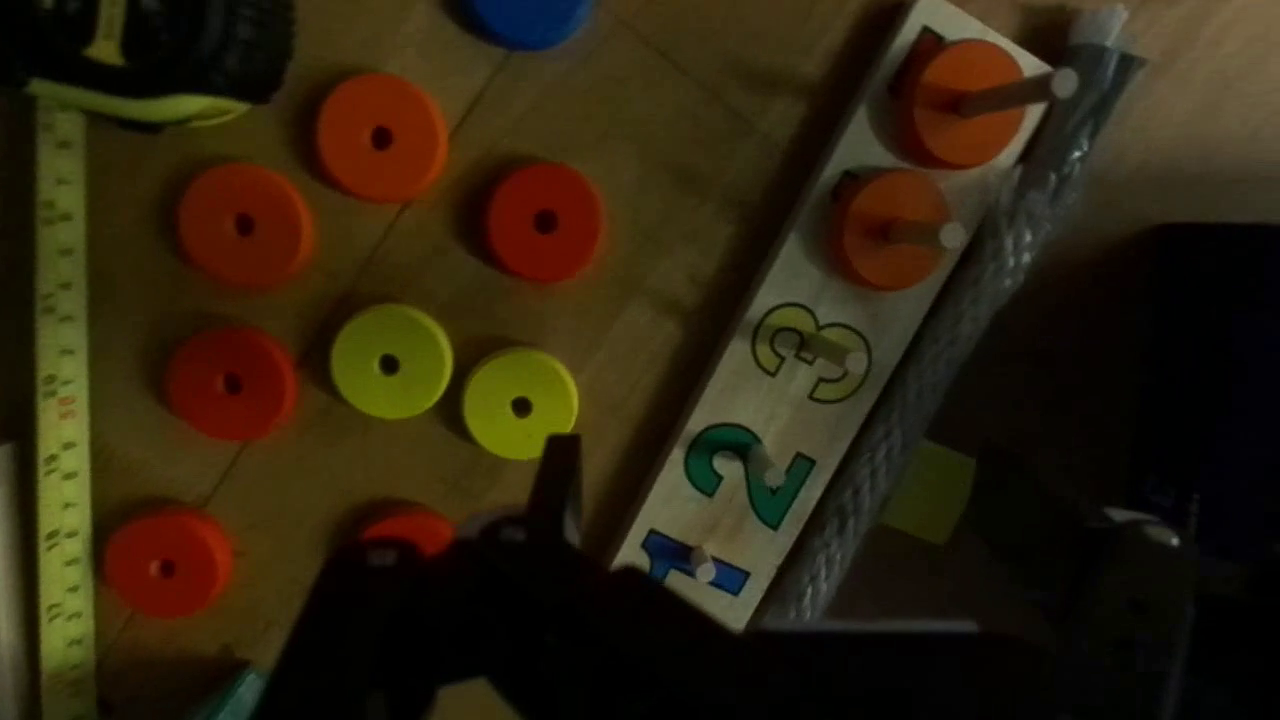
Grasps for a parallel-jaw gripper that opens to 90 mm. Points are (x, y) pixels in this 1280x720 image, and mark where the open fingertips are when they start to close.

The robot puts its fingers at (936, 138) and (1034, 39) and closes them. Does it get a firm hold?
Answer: Yes

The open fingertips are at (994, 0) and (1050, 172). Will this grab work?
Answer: Yes

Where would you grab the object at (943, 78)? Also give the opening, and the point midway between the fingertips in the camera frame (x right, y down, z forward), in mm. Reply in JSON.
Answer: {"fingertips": [[887, 88], [1091, 123]], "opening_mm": 65, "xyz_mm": [104, -78, 220]}

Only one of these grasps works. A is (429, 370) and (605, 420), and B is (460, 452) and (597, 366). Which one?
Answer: B

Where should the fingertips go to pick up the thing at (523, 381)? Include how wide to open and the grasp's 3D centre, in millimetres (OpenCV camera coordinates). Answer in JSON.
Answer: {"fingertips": [[473, 463], [556, 327]], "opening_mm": 55, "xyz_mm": [-44, 11, 246]}

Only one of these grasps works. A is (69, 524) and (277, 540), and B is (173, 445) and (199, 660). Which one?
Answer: B

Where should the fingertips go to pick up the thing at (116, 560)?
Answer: [[118, 498], [237, 608]]

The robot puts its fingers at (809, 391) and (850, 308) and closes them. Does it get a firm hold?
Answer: Yes

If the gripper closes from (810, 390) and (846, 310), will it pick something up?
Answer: Yes

